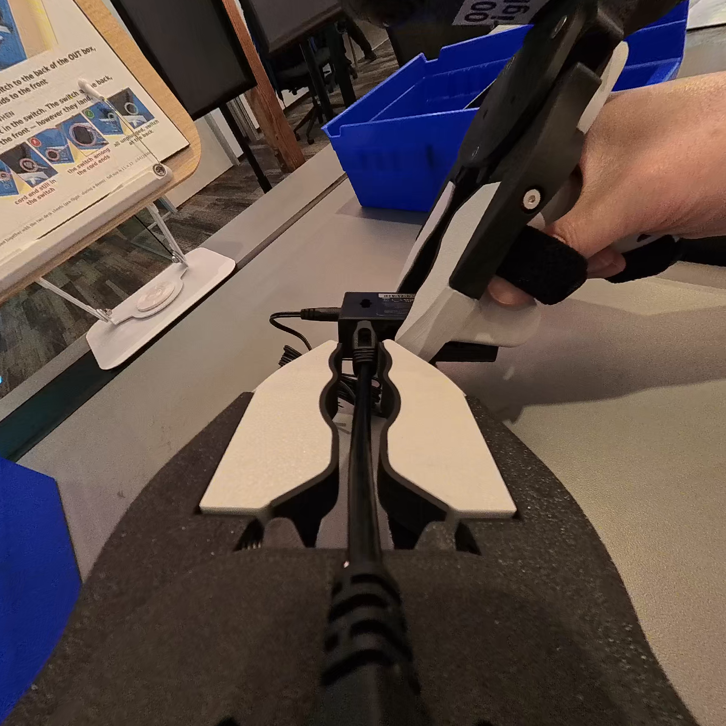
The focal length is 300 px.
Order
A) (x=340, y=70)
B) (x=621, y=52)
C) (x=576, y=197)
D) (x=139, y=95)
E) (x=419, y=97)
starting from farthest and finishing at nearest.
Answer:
(x=340, y=70) → (x=419, y=97) → (x=139, y=95) → (x=576, y=197) → (x=621, y=52)

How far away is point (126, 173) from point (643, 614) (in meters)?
0.521

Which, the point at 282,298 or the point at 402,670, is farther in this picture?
the point at 282,298

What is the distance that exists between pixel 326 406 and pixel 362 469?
2.2 centimetres

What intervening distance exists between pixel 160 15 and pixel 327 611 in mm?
1205

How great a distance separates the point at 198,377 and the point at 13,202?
0.228m

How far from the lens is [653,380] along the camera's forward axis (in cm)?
18.2

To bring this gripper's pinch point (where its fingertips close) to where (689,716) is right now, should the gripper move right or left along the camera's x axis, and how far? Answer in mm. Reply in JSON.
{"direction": "right", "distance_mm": 44}

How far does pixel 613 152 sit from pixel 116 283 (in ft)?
11.466

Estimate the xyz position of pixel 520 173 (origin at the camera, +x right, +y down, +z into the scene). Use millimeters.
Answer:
(50, -60, 97)

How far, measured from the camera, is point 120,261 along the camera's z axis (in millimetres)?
3021

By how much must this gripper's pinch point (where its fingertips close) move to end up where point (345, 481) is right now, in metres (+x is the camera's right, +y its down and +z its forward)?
(-0.011, 0.088, 0.062)

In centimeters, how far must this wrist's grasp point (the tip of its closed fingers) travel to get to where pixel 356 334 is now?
0.6

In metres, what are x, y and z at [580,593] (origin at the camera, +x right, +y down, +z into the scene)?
(0.037, 0.039, 0.051)

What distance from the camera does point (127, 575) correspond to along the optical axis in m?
0.052

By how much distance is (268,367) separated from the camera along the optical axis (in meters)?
0.299

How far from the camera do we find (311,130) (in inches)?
126.71

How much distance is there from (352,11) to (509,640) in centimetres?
19.4

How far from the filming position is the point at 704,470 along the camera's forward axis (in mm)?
151

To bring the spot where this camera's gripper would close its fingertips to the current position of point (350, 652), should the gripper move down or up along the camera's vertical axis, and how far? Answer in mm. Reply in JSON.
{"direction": "down", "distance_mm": 48}

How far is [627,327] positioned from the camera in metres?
0.206

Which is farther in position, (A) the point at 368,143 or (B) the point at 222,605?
(A) the point at 368,143

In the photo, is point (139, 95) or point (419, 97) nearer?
point (139, 95)

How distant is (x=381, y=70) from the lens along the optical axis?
4.006 metres

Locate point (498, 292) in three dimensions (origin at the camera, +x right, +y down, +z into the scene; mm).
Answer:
(57, -29, 128)

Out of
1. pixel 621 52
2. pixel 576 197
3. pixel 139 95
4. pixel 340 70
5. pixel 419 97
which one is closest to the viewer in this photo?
pixel 621 52

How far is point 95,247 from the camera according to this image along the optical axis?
11.924 feet
